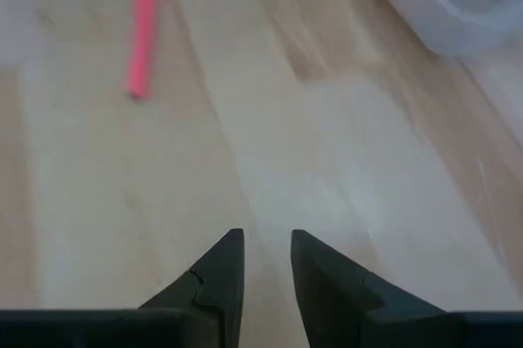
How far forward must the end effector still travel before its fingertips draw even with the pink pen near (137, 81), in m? 0.083
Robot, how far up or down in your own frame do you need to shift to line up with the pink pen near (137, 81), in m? up: 0.046
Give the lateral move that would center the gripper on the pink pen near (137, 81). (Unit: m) left: 0.062
